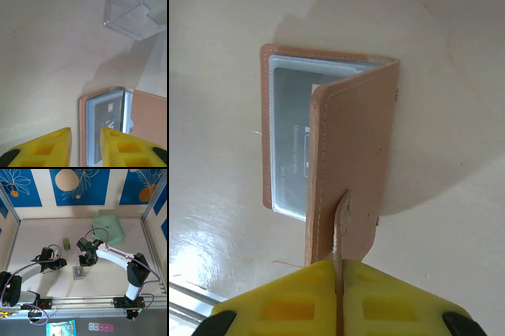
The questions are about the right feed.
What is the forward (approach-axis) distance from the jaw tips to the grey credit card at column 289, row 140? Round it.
4 in.
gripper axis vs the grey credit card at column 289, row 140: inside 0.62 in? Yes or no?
No
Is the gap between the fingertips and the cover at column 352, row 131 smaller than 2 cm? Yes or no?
No
